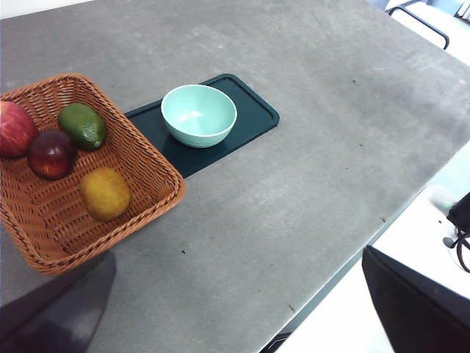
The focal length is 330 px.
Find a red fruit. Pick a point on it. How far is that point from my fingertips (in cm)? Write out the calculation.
Where the fingertips would meet: pixel (243, 256), depth: about 12.3 cm
Red fruit: pixel (18, 130), depth: about 44.2 cm
Ahead = object depth - fingertip depth = 44.2 - 12.3 = 31.9 cm
Right of the fingertips: about -29.3 cm
Down from the fingertips: about -9.1 cm
Straight-line distance = sqrt(ahead^2 + right^2 + down^2) = sqrt(31.9^2 + (-29.3)^2 + (-9.1)^2) = 44.3 cm
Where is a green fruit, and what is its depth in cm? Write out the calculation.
Position in the image: (78, 119)
Edges: (66, 106), (101, 145)
Size in the image = sqrt((101 - 66)^2 + (145 - 106)^2) = 52 px
Real size: about 7.5 cm
Depth = focal length * real size / size in the image = 330 * 7.5 / 52 = 47.6 cm
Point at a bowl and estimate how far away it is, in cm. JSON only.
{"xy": [200, 114], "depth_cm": 59.6}
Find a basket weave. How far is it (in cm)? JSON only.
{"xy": [46, 220], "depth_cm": 43.3}
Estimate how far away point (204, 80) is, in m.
0.670
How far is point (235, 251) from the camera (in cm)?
46.1
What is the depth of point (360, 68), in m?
0.787
